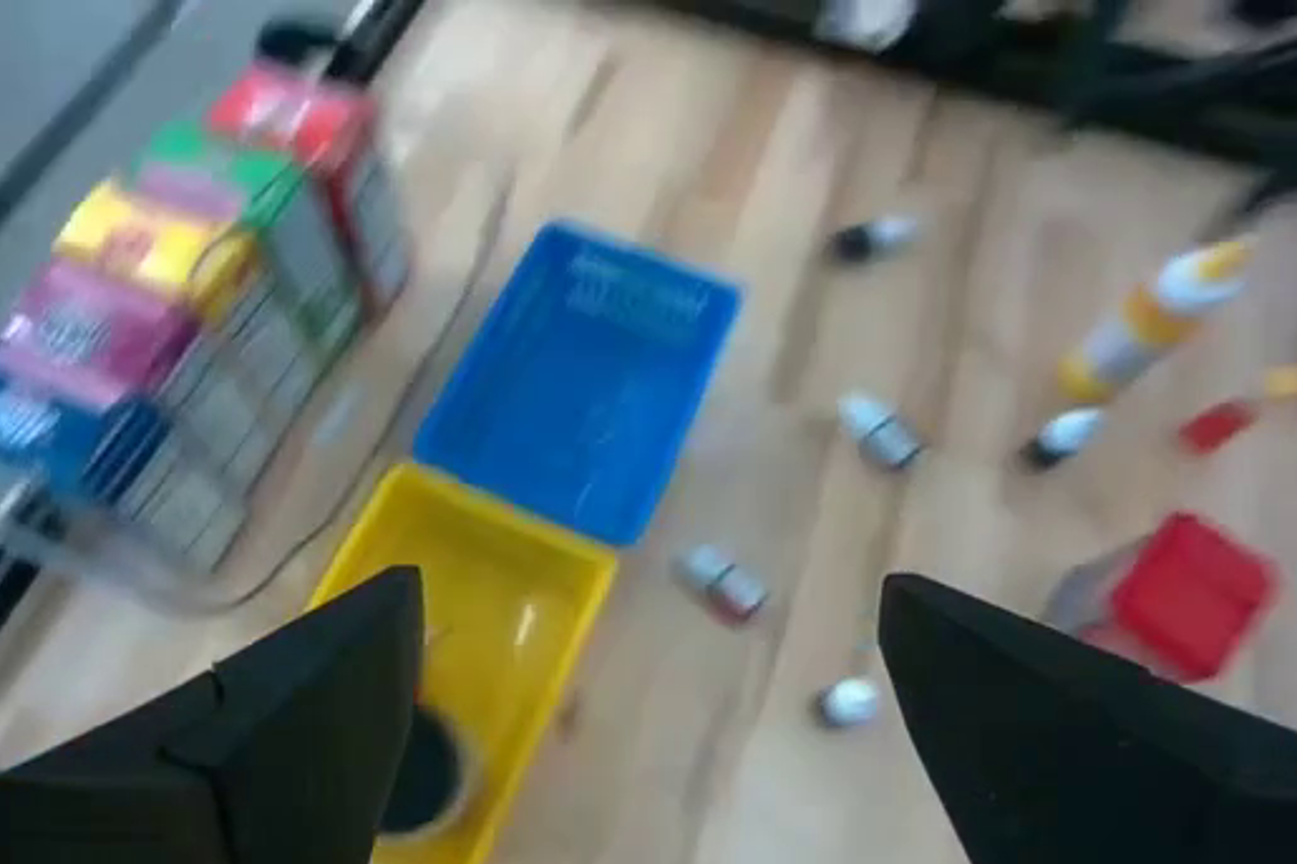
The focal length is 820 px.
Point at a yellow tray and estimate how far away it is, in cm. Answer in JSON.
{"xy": [515, 575], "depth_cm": 40.2}
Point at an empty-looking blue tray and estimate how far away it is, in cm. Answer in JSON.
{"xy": [565, 406], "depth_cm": 44.8}
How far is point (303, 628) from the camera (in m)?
0.087
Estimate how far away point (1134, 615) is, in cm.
32.5
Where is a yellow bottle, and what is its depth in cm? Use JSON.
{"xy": [1197, 280], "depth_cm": 37.5}
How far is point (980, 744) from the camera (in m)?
0.085
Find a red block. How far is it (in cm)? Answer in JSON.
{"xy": [1192, 593], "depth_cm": 32.8}
